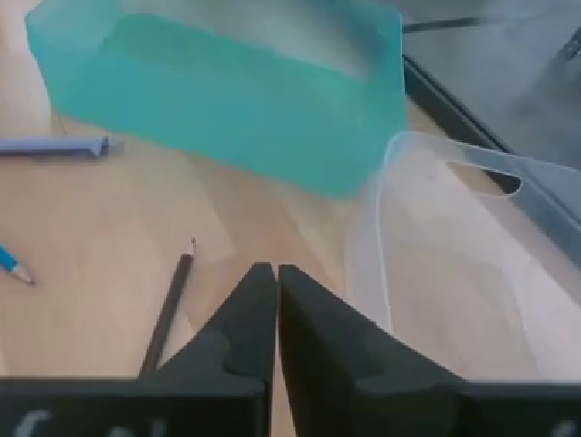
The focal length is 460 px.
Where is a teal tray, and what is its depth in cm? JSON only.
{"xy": [227, 63], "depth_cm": 42.3}
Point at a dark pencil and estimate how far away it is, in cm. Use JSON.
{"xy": [183, 266], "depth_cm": 27.7}
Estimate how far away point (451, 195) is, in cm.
36.8
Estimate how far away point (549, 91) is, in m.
1.988
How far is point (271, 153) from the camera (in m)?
0.319
